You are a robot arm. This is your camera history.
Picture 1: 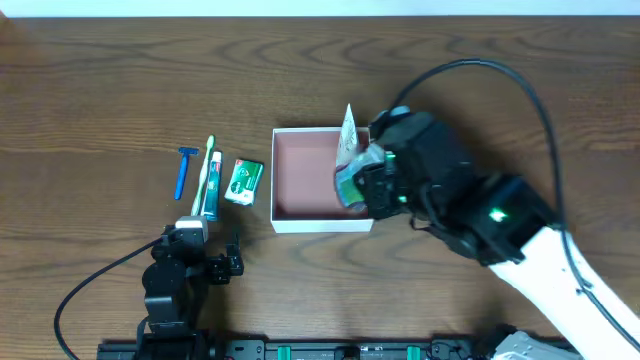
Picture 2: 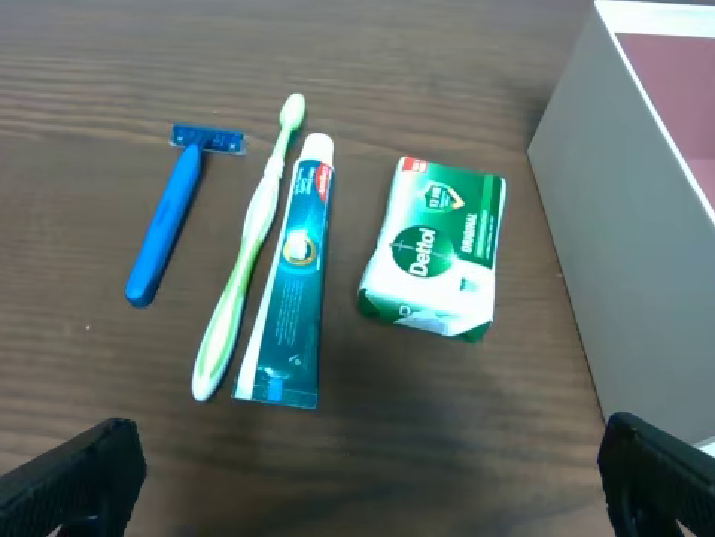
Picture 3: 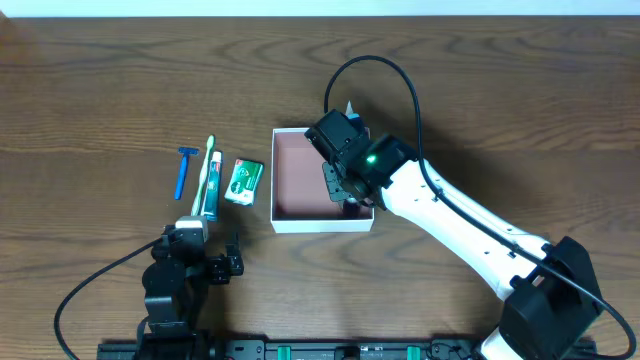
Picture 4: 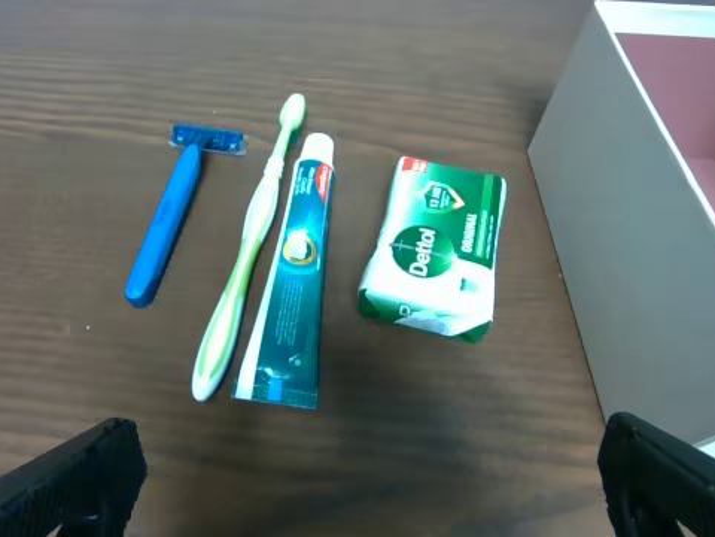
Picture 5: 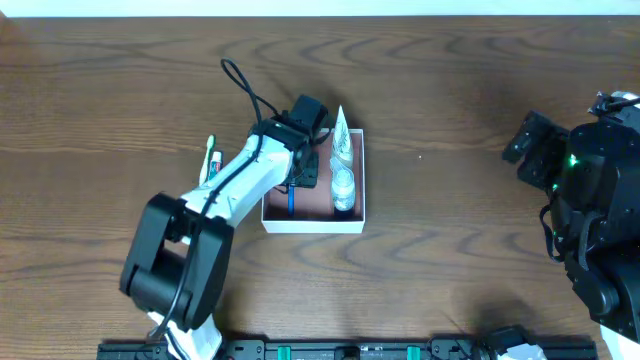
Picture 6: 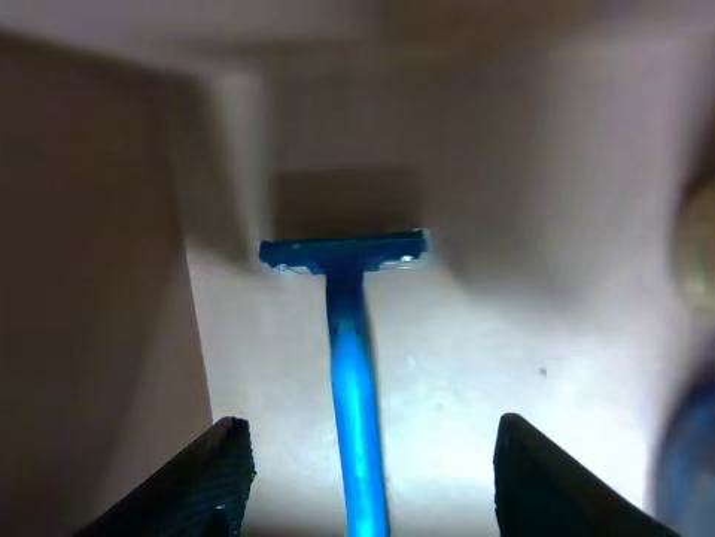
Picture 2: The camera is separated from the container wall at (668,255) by 16.6 cm.
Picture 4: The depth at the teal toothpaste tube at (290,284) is 21.7 cm.
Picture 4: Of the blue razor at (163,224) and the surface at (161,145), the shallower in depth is the blue razor at (163,224).
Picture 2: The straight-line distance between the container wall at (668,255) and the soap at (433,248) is 8.8 cm.
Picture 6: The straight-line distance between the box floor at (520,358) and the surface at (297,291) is 6.3 cm.
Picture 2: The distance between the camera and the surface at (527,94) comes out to 33.0 cm.
